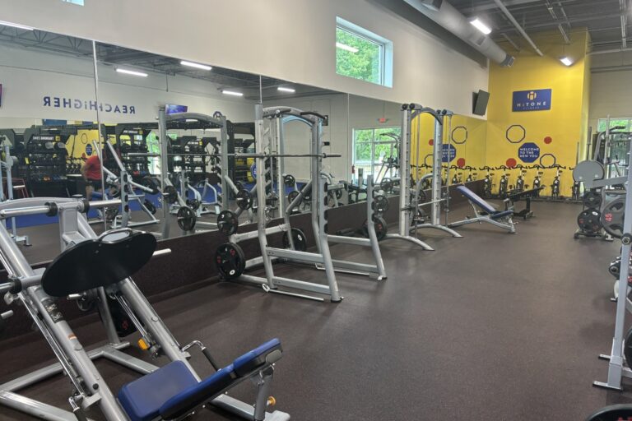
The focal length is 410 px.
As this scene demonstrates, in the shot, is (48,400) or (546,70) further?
(546,70)

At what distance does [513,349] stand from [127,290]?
7.90 feet

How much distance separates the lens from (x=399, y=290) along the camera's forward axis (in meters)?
3.93

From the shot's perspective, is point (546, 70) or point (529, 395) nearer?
point (529, 395)

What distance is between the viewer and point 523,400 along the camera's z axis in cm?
214

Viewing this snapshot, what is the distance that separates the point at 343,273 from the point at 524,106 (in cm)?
951

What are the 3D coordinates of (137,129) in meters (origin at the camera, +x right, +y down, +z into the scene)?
(-1.64, -0.74, 3.77)

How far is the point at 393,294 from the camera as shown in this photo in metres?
3.81

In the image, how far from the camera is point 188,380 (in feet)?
6.18

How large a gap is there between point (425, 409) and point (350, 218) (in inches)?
178

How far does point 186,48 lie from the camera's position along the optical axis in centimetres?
395

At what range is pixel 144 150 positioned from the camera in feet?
13.2

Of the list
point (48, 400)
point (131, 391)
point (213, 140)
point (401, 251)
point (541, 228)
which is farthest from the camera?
point (541, 228)

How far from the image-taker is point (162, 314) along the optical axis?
3330 mm

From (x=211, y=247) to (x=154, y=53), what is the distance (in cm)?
192

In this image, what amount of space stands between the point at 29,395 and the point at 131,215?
9.56ft

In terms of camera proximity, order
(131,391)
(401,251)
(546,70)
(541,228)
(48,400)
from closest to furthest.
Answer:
(131,391) → (48,400) → (401,251) → (541,228) → (546,70)

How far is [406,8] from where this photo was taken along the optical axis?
752cm

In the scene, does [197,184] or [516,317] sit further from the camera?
[197,184]

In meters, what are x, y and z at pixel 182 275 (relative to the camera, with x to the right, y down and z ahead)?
(-1.29, 0.62, 3.94)

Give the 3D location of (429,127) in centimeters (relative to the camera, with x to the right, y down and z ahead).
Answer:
(289, -212, 1048)

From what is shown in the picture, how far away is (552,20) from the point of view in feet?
31.3

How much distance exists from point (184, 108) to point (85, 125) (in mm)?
1040
